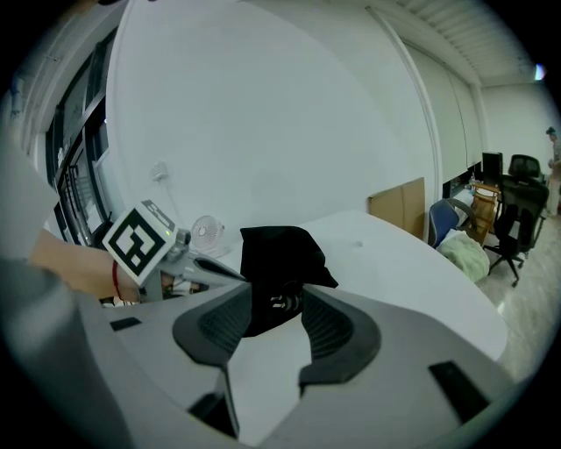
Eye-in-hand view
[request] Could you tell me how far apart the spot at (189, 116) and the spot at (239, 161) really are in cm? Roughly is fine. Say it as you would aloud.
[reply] thirty-seven centimetres
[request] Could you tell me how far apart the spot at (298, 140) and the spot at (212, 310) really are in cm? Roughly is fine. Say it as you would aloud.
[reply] sixty-eight centimetres
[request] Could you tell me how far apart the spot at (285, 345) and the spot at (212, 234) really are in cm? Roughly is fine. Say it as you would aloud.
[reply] forty-four centimetres
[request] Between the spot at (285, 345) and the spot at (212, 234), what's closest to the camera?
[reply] the spot at (285, 345)
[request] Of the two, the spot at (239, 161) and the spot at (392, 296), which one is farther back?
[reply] the spot at (239, 161)
